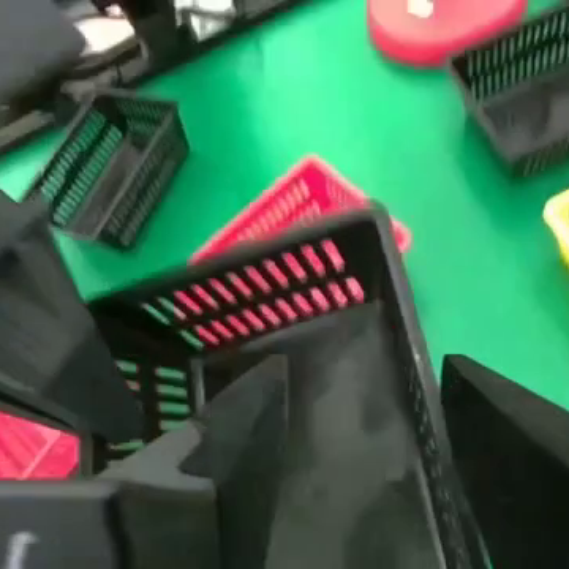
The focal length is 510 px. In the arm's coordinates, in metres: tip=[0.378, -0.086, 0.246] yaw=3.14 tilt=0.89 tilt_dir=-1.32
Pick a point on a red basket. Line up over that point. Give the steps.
Red basket: pixel (13, 449)
Where the gripper would land: (450, 495)
Gap right in the picture: about -0.321 m
Gap up in the picture: about 0.039 m
Picture right, in the arm's axes = (cos(yaw), sin(yaw)) = (cos(3.14), sin(3.14)) = (-1.000, 0.002)
Picture up, in the arm's axes = (-sin(yaw), cos(yaw)) = (-0.002, -1.000)
Move = gap right * picture right + gap up * picture up = -0.321 * (-1.000, 0.002) + 0.039 * (-0.002, -1.000) = (0.321, -0.040) m
New position = tip + move = (0.378, -0.086) + (0.321, -0.040) = (0.699, -0.126) m
Length of the move = sqrt(0.321^2 + (-0.040)^2) = 0.323 m
Lined up to begin with (within 0.02 m)? 0.323 >= 0.02, so no
